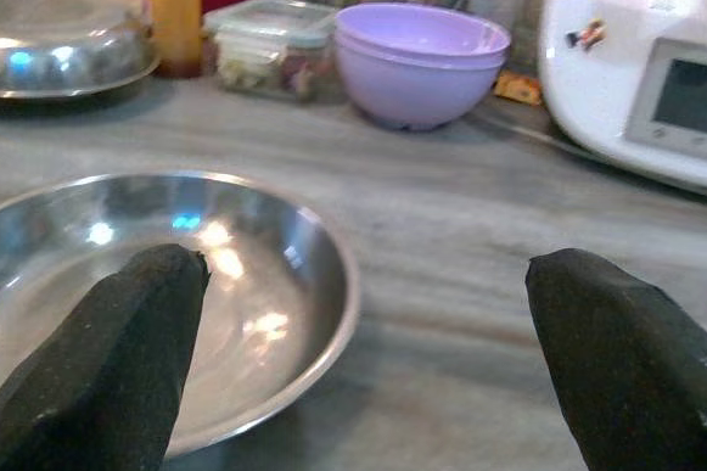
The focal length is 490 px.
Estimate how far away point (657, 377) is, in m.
0.06
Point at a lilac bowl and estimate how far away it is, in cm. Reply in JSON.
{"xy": [420, 60], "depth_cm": 34.0}
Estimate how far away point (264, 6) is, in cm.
43.5
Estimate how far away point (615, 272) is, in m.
0.08
